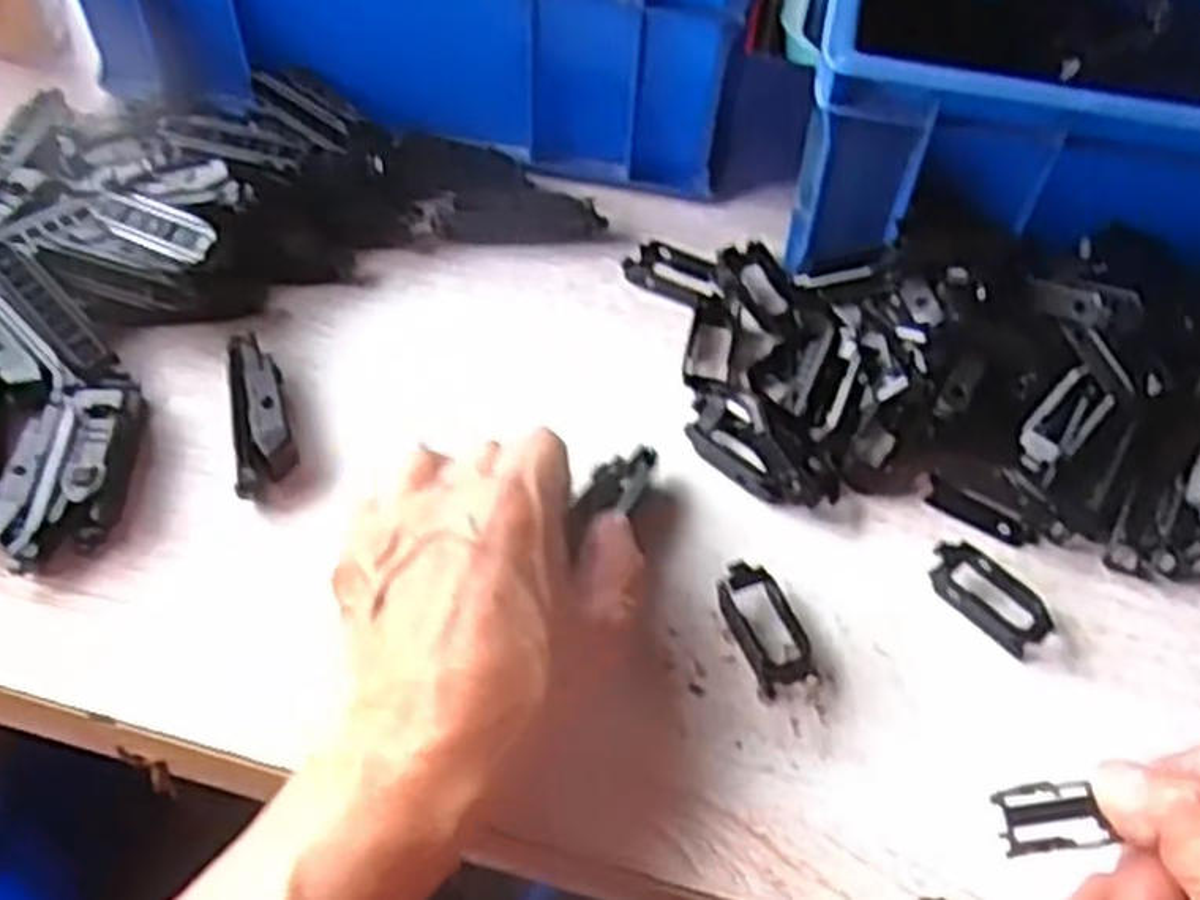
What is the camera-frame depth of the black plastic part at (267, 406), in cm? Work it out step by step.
Edge pixels: (249, 332), (259, 499)
Physical size parallel to the image plane ≈ 6.9 cm
Size in pixels = √((259 − 249)² + (499 − 332)²) = 167 px
Focal length ≈ 1140 px
Depth = focal length × physical size / size in pixels = 1140 × 6.9 / 167 = 47.1 cm
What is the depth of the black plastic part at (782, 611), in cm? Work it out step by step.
Edge pixels: (733, 562), (793, 684)
Physical size parallel to the image plane ≈ 5.1 cm
Size in pixels = √((793 − 733)² + (684 − 562)²) = 136 px
Depth = focal length × physical size / size in pixels = 1140 × 5.1 / 136 = 42.8 cm
